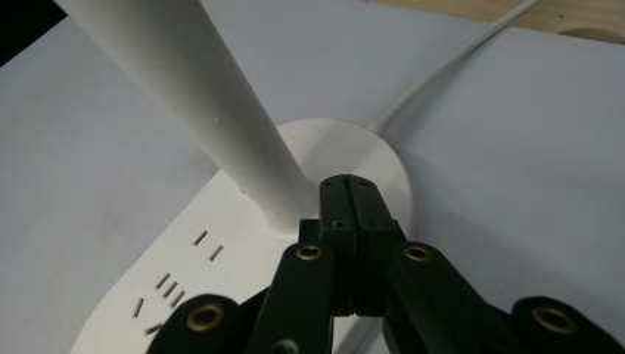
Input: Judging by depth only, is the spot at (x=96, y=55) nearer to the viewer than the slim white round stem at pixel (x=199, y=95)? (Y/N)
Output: N
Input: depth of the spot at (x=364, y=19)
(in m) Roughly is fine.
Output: 0.24 m
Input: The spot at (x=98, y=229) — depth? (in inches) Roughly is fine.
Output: 8 in
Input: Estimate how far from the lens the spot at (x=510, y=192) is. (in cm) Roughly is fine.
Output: 15 cm
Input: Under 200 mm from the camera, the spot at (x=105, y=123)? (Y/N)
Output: N
